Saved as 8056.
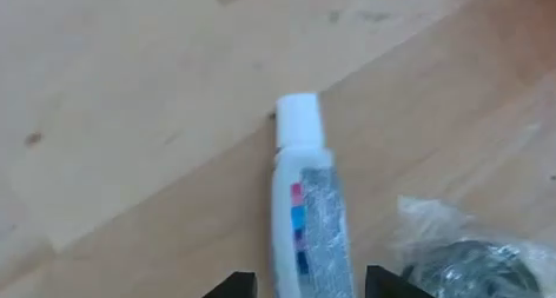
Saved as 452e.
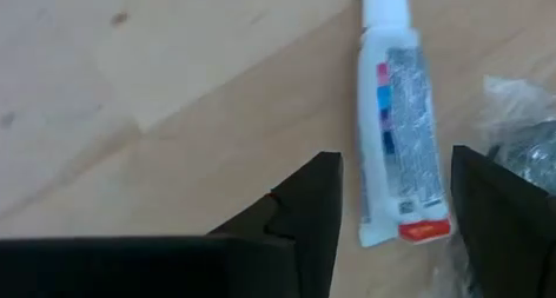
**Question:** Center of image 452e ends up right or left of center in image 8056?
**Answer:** Left.

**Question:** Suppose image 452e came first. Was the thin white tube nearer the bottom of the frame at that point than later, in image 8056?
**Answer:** No.

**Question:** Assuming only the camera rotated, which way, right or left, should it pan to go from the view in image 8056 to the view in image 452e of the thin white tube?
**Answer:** Left.

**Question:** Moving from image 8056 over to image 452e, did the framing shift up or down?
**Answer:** Down.

